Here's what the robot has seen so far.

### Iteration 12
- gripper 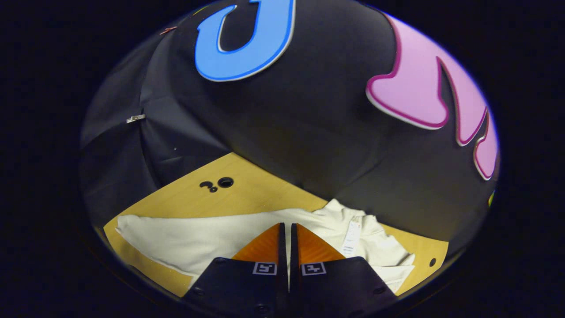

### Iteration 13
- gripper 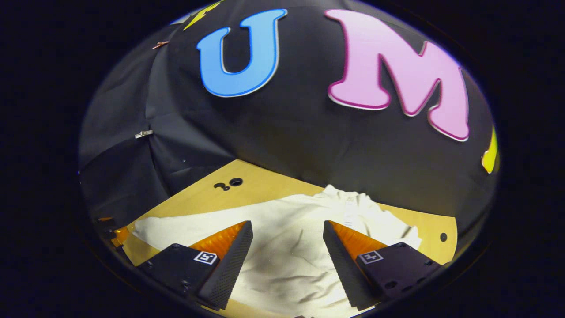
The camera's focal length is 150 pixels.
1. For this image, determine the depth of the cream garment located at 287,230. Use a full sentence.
Relative to the camera, the cream garment located at 287,230 sits at a depth of 0.323 meters.
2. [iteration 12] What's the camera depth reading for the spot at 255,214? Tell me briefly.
The depth of the spot at 255,214 is 0.352 meters.
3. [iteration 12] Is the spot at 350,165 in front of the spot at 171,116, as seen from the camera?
yes
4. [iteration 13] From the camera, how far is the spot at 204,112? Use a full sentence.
The distance from the camera to the spot at 204,112 comes out to 0.407 meters.
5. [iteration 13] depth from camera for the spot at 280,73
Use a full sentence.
The camera sees the spot at 280,73 at a depth of 0.256 meters.
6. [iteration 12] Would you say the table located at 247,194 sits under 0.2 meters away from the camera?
no
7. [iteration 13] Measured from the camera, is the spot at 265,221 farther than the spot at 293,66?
yes
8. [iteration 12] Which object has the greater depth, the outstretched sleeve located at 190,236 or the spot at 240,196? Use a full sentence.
Of the outstretched sleeve located at 190,236 and the spot at 240,196, the one with the larger depth is the spot at 240,196.
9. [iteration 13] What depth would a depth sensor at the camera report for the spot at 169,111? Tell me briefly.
The depth of the spot at 169,111 is 0.407 meters.
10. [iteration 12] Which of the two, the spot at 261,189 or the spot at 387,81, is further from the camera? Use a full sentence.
Of the spot at 261,189 and the spot at 387,81, the one sitting further away is the spot at 261,189.
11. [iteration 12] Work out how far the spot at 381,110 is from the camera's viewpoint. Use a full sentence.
Measured from the camera, the spot at 381,110 is 0.149 meters away.
